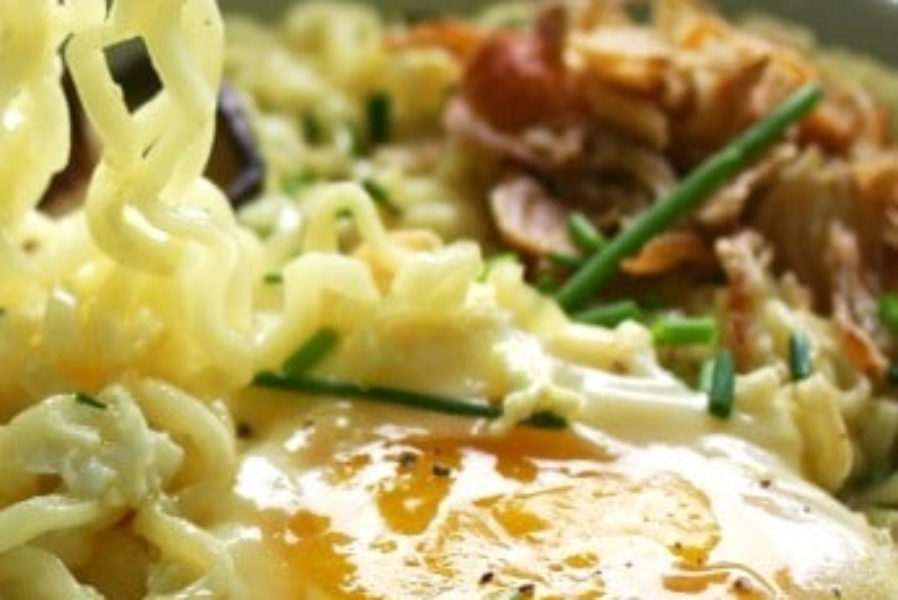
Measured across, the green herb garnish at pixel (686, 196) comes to 0.3 cm.
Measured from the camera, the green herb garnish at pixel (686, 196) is 43.2 cm away.
